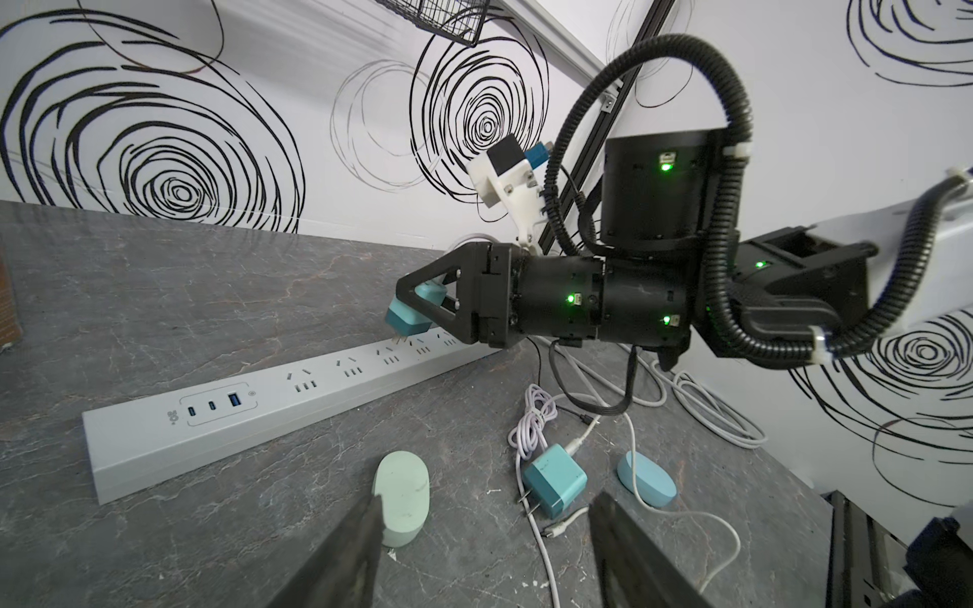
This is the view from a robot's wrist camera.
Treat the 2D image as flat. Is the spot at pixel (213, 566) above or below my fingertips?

Below.

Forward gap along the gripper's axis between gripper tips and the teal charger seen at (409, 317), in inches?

7.1in.

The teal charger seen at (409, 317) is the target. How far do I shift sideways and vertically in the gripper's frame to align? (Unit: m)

Left 0.060m, down 0.043m.

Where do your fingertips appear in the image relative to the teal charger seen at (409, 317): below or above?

Below.

